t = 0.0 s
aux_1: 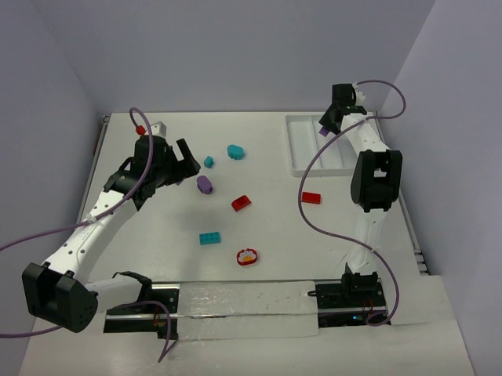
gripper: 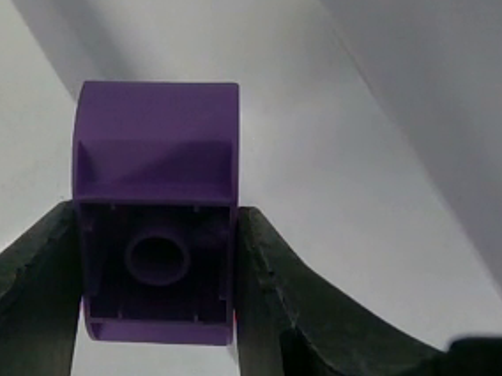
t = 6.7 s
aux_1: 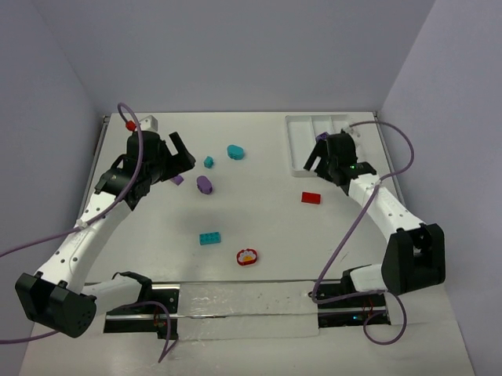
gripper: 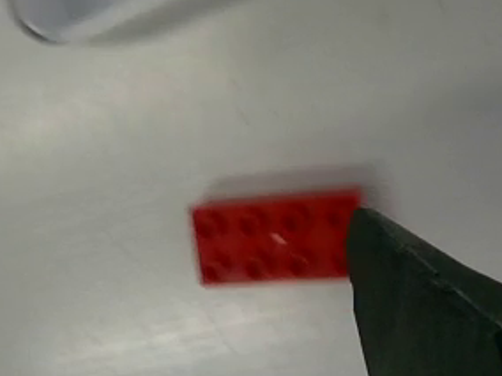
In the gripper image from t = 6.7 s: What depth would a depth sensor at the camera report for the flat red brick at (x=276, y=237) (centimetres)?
It's roughly 26 cm from the lens.
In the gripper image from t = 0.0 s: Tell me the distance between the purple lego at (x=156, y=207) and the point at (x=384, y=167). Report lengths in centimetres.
About 11 cm.
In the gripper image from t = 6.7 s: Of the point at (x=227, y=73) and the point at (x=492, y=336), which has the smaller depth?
Closer: the point at (x=492, y=336)
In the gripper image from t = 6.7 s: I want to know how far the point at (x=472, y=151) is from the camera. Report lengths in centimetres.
Maybe 26 cm.
